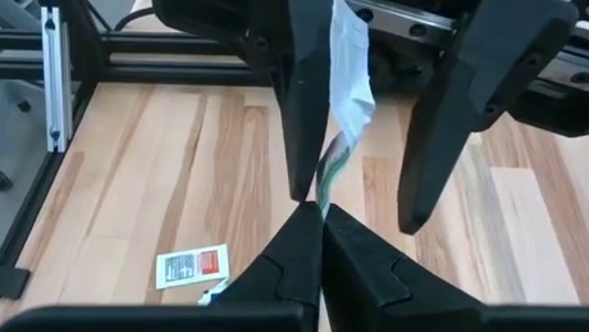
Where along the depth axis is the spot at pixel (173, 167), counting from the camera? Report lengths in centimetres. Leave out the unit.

43.1

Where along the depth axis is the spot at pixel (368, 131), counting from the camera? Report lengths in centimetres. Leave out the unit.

46.1

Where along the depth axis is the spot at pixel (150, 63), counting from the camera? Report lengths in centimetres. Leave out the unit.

49.7

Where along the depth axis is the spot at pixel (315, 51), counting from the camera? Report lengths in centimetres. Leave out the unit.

11.9

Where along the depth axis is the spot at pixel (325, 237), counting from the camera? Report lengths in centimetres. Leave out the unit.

8.8

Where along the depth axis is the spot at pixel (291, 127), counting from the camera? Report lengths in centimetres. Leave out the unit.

11.3

